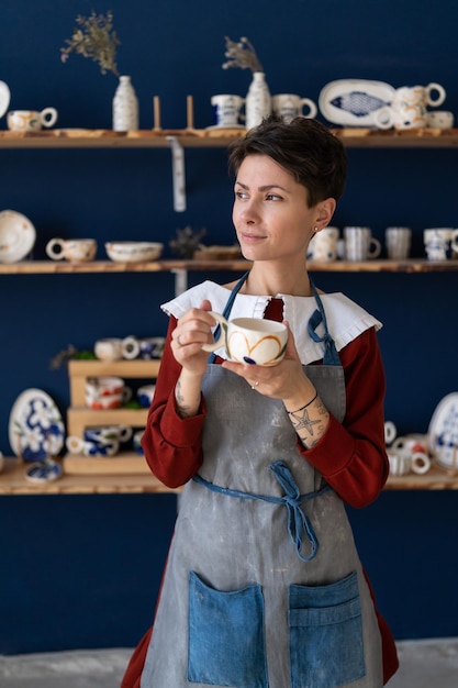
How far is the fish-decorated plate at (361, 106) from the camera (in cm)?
223.4
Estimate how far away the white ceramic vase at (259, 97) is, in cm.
210.9
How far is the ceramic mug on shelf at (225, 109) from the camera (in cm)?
212.1
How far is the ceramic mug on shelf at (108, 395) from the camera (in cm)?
231.4
